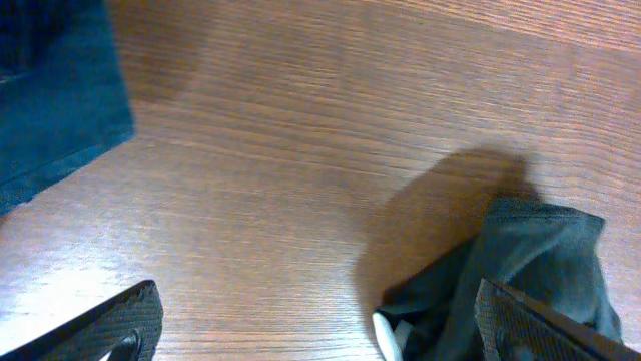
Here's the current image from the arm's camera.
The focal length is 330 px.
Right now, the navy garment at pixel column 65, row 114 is 13.3 centimeters from the gripper tips.
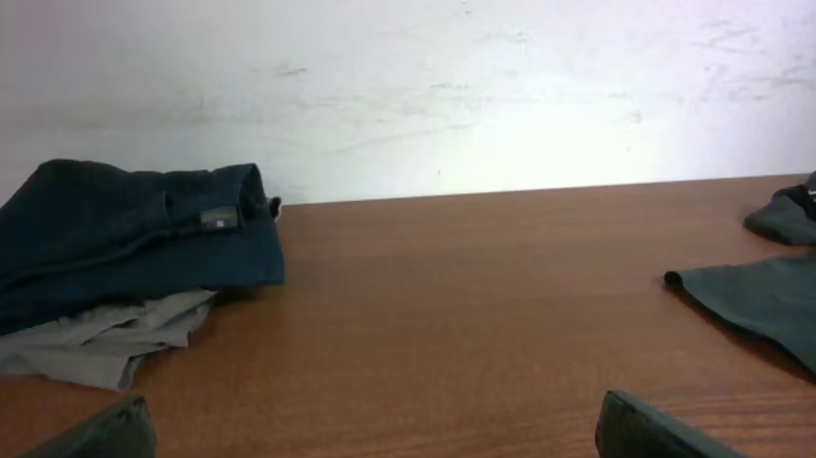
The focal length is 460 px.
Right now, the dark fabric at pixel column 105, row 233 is 35.5 centimeters from the gripper tips.
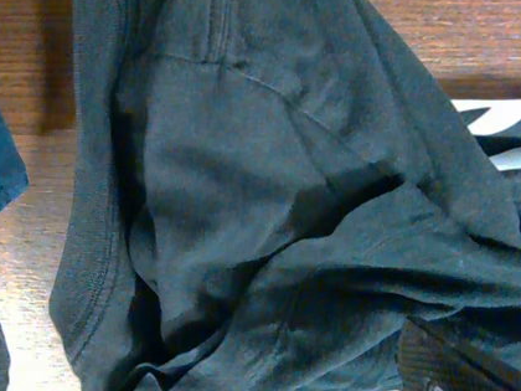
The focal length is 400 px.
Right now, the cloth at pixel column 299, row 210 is 9.3 centimeters from the gripper tips.
